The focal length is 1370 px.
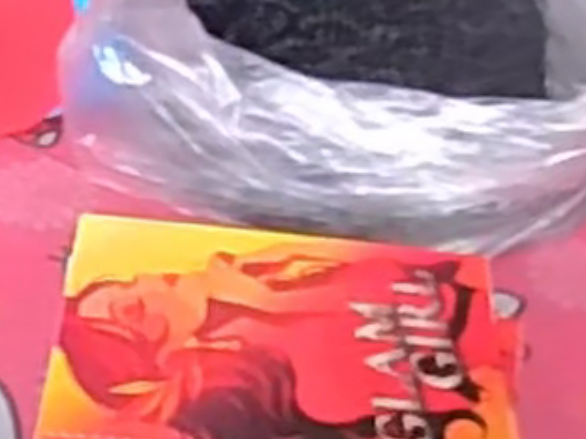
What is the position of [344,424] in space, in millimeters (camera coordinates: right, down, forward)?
(21, 86, 577)

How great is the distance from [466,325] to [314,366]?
80mm

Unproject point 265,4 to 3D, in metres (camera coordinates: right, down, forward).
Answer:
(-0.016, -0.126, 0.796)

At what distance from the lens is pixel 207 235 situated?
26.23 inches

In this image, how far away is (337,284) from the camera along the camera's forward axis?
0.647m

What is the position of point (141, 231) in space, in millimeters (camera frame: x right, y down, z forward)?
(-73, 6, 653)

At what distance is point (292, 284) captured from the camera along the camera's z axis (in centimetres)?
64.3

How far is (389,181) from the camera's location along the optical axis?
2.407 ft

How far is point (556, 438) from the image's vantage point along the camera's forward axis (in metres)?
0.702

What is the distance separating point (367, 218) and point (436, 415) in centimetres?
19.5

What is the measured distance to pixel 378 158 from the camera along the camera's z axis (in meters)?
0.722

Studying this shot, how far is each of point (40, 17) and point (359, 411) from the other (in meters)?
0.428

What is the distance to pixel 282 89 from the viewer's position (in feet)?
2.407

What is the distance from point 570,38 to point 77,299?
0.333 m

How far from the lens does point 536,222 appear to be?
801 mm

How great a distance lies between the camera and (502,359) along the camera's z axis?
630 millimetres
